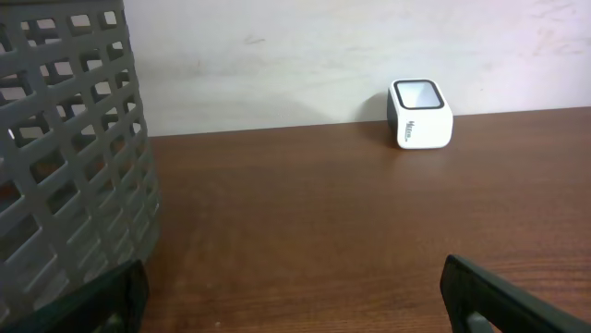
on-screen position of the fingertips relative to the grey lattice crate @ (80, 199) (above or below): below
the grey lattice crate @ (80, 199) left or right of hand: left
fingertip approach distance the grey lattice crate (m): 0.115
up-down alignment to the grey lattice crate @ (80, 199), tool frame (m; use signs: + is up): -0.045
